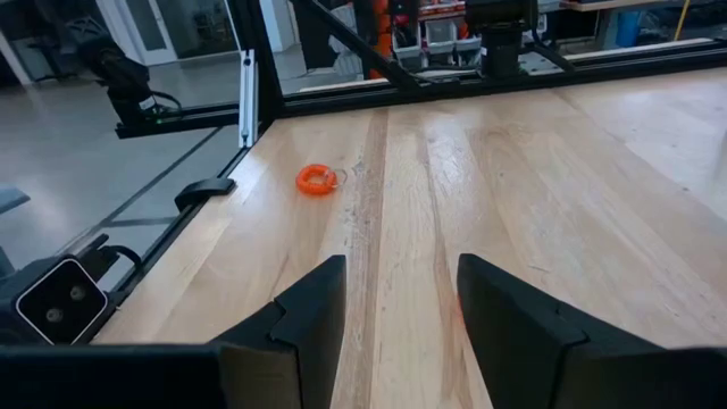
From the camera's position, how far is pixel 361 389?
179 mm

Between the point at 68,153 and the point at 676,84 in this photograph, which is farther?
the point at 68,153

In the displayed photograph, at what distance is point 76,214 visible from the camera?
207.0 centimetres

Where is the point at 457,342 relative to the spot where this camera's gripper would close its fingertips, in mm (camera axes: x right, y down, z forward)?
(38, 53, 85)

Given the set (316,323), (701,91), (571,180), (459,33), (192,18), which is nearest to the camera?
(316,323)

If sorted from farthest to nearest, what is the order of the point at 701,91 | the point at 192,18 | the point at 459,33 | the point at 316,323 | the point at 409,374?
the point at 192,18, the point at 459,33, the point at 701,91, the point at 409,374, the point at 316,323

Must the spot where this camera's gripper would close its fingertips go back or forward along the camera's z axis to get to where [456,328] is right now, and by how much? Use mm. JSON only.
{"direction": "forward", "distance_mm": 93}

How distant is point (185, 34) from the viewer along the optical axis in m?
4.980

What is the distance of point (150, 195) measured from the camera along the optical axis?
212.9cm

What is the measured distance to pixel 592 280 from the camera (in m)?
0.217

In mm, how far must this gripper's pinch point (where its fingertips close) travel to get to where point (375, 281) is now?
136

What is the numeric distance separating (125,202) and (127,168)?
1.985 feet

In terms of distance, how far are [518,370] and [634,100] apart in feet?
1.663

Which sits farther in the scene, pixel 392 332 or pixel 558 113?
pixel 558 113

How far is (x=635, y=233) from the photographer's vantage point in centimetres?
24.5

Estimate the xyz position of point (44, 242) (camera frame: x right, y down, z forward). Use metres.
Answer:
(-1.615, 0.177, 1.843)

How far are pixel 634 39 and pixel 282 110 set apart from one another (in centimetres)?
348.1

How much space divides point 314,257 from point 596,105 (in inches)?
15.85

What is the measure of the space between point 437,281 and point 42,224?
2.554 metres

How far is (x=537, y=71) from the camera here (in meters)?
0.536

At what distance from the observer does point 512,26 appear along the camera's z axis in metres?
0.504

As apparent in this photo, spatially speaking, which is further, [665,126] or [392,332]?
[665,126]

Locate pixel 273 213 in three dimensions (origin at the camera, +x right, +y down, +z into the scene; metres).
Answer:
(-0.083, 0.005, 0.337)

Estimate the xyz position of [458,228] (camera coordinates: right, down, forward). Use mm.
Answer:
(71, 16, 278)

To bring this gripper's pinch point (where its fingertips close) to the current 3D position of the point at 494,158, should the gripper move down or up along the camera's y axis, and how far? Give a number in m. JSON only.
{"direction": "up", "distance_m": 0.067}

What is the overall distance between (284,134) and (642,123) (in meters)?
0.429

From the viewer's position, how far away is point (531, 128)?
41.8 centimetres
